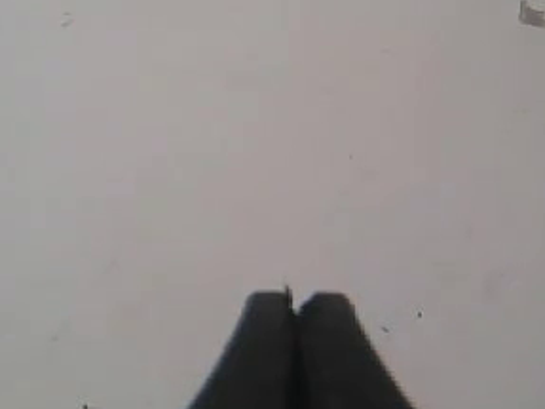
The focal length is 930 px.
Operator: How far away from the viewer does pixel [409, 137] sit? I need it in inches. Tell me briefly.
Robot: Its depth is about 15.9 in.
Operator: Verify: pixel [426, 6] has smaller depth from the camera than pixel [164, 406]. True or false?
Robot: False
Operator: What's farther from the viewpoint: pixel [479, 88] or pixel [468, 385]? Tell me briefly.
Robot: It's pixel [479, 88].
